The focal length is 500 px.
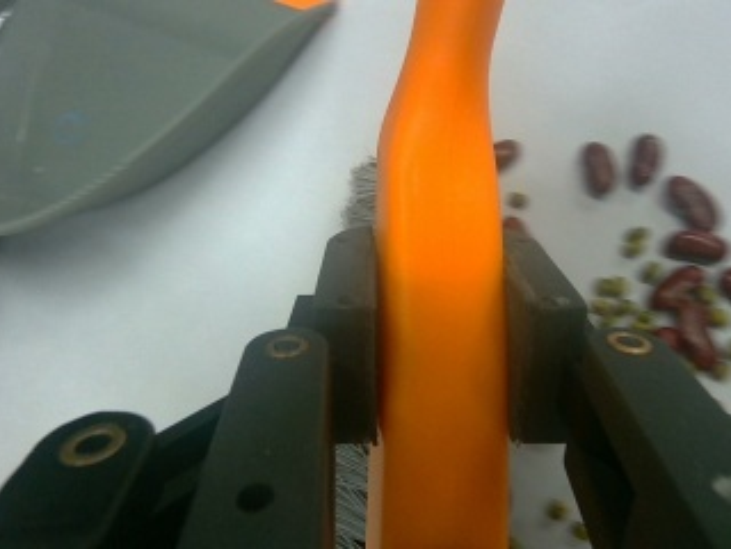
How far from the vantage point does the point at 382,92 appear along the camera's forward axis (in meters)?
0.169

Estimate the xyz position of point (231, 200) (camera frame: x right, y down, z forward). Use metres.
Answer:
(-0.047, -0.026, 0.177)

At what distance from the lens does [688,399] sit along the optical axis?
5.8 centimetres

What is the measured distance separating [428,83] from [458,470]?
62 mm

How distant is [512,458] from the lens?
125 millimetres

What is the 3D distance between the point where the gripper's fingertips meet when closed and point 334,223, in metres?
0.061

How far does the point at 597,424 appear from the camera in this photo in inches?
2.67

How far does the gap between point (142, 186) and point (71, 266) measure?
45 millimetres

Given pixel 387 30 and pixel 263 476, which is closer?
pixel 263 476

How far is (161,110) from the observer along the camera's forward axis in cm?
19.9

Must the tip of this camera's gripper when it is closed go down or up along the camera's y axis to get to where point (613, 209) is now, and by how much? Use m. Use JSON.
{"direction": "up", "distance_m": 0.027}

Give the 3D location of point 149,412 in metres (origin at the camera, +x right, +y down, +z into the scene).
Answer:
(-0.070, 0.045, 0.165)

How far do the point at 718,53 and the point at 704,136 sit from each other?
27 mm

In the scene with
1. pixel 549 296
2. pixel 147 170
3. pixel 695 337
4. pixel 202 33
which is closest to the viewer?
pixel 549 296

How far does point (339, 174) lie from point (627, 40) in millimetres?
98

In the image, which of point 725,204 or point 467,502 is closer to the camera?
point 467,502

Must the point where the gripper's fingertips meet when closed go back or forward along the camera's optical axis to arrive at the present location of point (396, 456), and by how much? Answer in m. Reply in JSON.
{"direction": "back", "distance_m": 0.030}

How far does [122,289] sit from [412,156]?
14.3 cm

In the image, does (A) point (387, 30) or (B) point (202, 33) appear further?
(B) point (202, 33)

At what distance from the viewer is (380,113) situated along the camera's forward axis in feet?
0.549

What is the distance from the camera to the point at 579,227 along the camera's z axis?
136 millimetres

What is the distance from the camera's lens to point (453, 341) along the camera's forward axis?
3.18 inches

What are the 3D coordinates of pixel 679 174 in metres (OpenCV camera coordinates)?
(0.086, -0.027, 0.131)

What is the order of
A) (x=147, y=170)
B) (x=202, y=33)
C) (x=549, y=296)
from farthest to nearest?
(x=202, y=33), (x=147, y=170), (x=549, y=296)

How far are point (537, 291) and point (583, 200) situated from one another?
74mm

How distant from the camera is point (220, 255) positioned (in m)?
0.173

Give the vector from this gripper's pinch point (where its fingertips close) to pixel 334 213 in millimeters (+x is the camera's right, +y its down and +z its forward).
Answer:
(-25, -28, 51)
